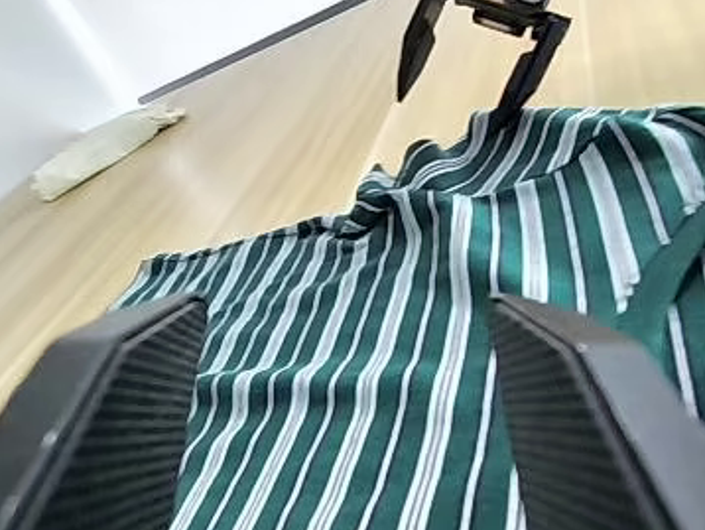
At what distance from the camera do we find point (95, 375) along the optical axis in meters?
0.07

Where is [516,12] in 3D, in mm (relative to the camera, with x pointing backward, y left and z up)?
(-345, -96, 147)

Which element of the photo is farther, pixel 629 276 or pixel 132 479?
pixel 629 276

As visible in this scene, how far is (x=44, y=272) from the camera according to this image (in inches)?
21.87

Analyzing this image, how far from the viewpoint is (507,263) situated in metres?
0.28

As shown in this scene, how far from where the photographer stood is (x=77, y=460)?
61 mm

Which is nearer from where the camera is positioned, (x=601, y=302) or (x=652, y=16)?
(x=601, y=302)

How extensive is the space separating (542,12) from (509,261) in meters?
0.16

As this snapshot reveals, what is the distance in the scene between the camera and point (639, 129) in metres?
0.29

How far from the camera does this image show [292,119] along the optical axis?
0.61 metres

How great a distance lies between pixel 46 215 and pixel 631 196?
657 millimetres

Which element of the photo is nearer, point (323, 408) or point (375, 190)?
point (323, 408)

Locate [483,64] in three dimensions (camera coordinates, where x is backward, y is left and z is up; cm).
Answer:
(-50.1, -11.1, 17.0)

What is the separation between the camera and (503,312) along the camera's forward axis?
0.305 ft

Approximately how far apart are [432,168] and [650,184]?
0.14m

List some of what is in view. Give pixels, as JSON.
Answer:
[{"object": "shirt", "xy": [479, 316]}]

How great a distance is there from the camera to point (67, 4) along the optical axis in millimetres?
993

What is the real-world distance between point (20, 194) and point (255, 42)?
0.44 m
